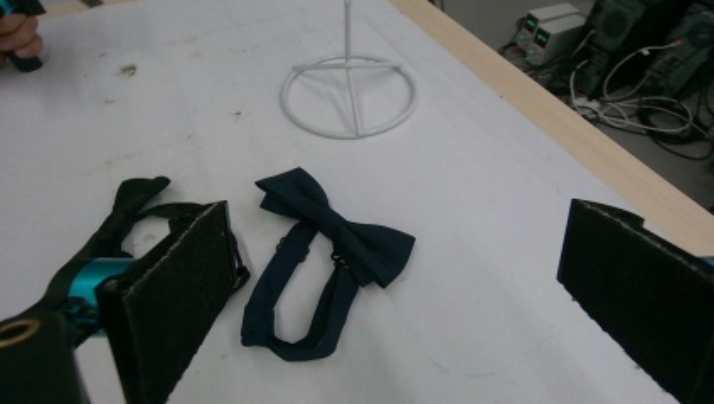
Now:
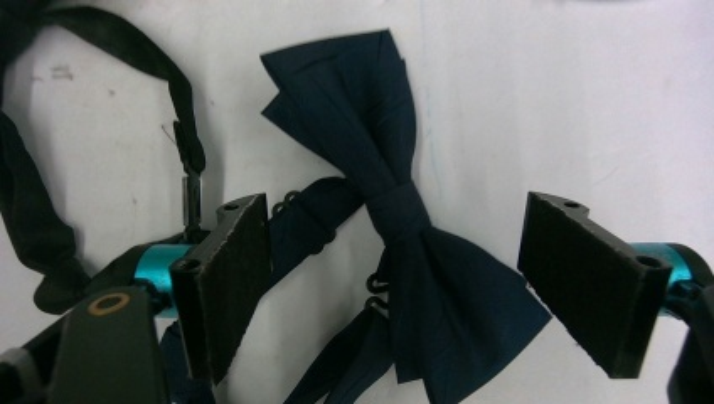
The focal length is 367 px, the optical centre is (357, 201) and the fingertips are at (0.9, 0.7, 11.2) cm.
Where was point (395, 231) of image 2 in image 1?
[333, 230]
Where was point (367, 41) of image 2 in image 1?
[292, 171]
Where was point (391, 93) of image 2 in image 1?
[309, 184]
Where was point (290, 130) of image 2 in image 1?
[274, 209]
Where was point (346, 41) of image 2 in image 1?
[284, 173]
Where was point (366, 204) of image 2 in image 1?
[318, 229]
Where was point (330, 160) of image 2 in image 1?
[295, 216]
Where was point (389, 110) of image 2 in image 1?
[311, 189]
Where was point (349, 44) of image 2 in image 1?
[286, 174]
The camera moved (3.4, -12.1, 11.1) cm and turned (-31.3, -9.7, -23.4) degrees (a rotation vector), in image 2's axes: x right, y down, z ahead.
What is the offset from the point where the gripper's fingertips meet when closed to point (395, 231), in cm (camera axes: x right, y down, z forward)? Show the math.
Match in image 1: (333, 230)
Lens distortion: small
With the camera's turn undone = (333, 230) rotated by (31.3, 9.7, 23.4) degrees = (430, 21)
Shift in y = 21 - 231 = -210 px
Pixels from centre = 21 - 201 = -180 px
Depth = (focal length * move down - pixels from centre * move ahead) / shift = (367 * (-12.1) - (-180) * 11.1) / (-210) = (-4440.7 - (-1998)) / (-210) = -2442.7 / (-210) = 11.6 cm
Right of the camera = (x - centre x) * depth / focal length = (395 - 357) * 11.6 / 367 = 1.2 cm
Down from the camera = (y - centre y) * depth / focal length = (231 - 201) * 11.6 / 367 = 0.9 cm
Offset = (right, down, depth) - fingertips = (1.2, 0.9, 11.6) - (0.9, 0.7, 11.2) = (0.3, 0.2, 0.4) cm
Between the fingers? yes
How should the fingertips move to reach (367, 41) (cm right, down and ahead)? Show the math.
Match in image 1: (292, 171)
Lens distortion: small
With the camera's turn undone = (292, 171) rotated by (31.3, 9.7, 23.4) degrees = (416, -75)
Shift in y = -75 - 41 = -116 px
Pixels from centre = -75 - 201 = -276 px
Depth = (focal length * move down - pixels from centre * move ahead) / shift = (367 * (-12.1) - (-276) * 11.1) / (-116) = (-4440.7 - (-3063.6)) / (-116) = -1377.1 / (-116) = 11.9 cm
Right of the camera = (x - centre x) * depth / focal length = (367 - 357) * 11.9 / 367 = 0.3 cm
Down from the camera = (y - centre y) * depth / focal length = (41 - 201) * 11.9 / 367 = -5.2 cm
Offset = (right, down, depth) - fingertips = (0.3, -5.2, 11.9) - (0.9, 0.7, 11.2) = (-0.6, -5.9, 0.7) cm
Between the fingers? no
